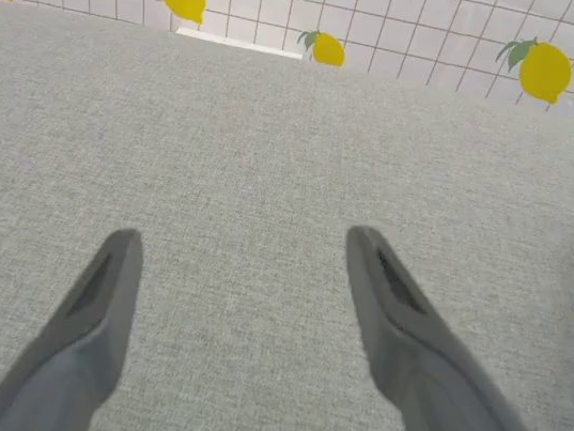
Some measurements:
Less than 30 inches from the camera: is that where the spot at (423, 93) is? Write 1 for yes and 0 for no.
1
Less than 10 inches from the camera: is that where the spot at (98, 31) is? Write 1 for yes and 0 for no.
0
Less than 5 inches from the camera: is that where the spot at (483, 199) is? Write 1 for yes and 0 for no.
0
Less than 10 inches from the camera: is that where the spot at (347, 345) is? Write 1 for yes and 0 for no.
1
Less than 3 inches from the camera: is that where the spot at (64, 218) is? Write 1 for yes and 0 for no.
0
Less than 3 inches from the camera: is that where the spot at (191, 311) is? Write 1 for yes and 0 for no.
0
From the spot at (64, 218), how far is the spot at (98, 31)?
7.9 inches
